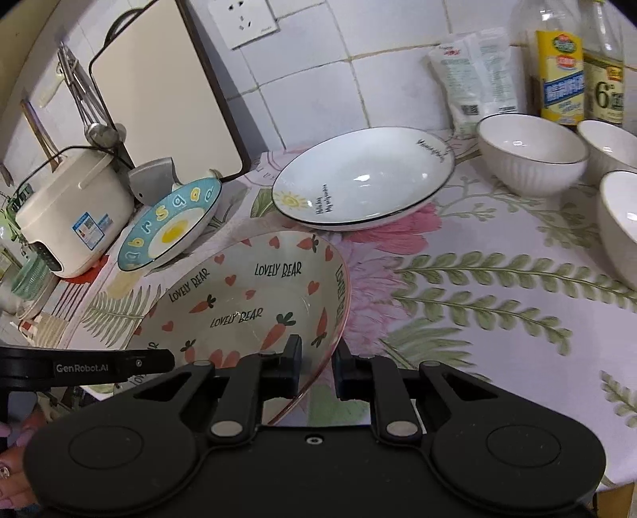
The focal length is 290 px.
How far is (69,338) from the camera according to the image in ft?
1.186

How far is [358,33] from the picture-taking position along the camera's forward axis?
11.75 inches

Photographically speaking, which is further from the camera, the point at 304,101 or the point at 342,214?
the point at 304,101

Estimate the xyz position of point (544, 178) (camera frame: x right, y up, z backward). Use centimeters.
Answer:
(19.4, 8.2, -18.2)

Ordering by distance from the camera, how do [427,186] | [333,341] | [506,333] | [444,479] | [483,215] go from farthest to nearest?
1. [427,186]
2. [483,215]
3. [506,333]
4. [333,341]
5. [444,479]

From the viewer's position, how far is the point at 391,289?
224mm

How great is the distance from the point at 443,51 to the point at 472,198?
20.5 centimetres

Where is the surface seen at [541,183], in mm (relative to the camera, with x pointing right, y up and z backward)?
(196, 79, -189)

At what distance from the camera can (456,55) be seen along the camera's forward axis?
26.1cm

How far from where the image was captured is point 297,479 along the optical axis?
0.044m

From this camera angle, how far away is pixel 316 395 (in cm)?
18.7

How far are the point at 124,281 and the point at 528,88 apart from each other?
0.664 meters

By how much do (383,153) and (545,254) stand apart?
23.6 cm

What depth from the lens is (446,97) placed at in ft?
1.106

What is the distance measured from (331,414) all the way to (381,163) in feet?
0.981

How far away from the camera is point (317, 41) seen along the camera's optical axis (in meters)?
0.320

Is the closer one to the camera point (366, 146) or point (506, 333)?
point (506, 333)

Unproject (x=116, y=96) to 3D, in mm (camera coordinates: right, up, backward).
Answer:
(-383, 348, -400)

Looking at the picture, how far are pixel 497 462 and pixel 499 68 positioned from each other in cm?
42.1

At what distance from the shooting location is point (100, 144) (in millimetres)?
448

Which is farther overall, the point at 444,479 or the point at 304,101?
the point at 304,101

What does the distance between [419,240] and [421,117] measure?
0.250 metres

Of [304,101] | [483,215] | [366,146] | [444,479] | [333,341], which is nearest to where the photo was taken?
[444,479]
